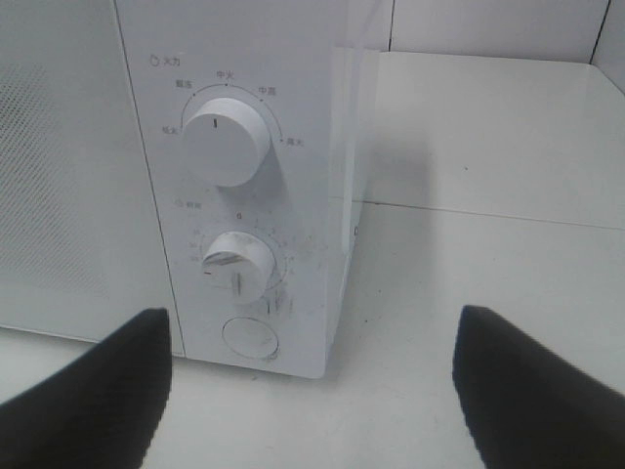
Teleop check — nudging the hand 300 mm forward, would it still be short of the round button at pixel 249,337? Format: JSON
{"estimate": false}
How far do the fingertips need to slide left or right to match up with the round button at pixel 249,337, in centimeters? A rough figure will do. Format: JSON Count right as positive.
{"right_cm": -4}
